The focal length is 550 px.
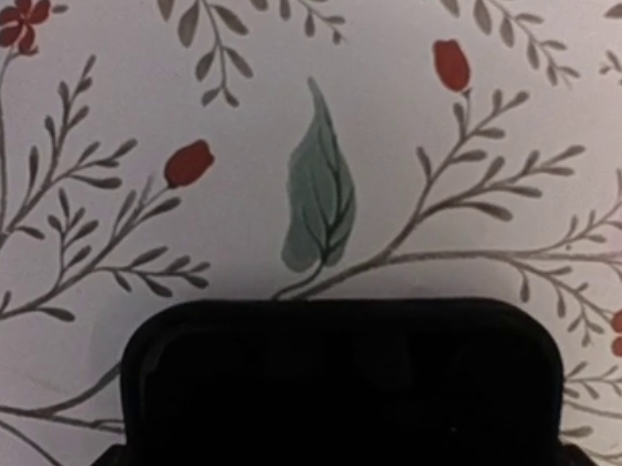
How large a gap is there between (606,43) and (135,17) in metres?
0.090

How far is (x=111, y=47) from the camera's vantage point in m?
0.096

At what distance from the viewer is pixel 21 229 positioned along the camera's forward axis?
0.326 feet

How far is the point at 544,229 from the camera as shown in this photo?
0.310 ft

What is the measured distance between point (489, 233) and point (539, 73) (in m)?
0.031

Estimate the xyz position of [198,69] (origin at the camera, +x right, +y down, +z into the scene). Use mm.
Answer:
(-20, -29, 96)

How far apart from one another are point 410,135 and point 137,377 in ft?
0.207

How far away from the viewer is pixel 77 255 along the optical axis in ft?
0.324

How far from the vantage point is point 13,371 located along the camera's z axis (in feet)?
0.332

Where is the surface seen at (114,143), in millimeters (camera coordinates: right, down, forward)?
(-36, -16, 97)

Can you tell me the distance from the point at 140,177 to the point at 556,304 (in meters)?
0.080

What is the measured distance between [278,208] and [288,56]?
0.089ft

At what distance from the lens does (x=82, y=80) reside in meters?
0.097

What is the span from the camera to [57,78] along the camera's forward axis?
0.097 meters

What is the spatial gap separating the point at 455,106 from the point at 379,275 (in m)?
0.033

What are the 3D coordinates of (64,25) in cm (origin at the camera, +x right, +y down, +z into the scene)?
(-4.9, -4.0, 9.6)

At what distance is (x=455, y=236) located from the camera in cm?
9.5

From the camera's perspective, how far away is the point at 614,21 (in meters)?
0.091
